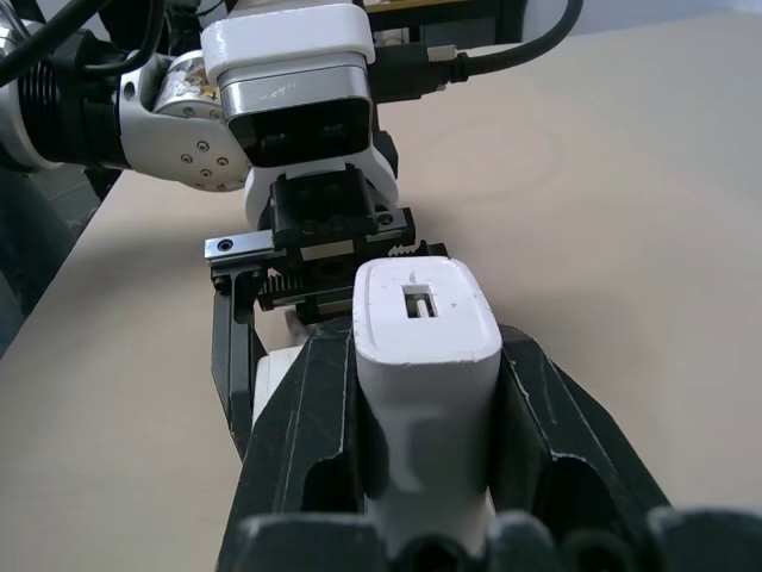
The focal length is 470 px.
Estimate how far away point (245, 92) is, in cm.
12.4
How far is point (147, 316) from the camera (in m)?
0.227
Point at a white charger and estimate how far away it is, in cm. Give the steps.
Position in the image: (426, 334)
Edge pixels: (371, 408), (489, 404)
Apparent size = √((489 - 371)² + (408 - 404)²) = 118 px
Physical size ≈ 1.8 cm
Distance = focal length × physical size / apparent size = 470 × 1.8 / 118 = 7.2 cm
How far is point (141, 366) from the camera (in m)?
0.198
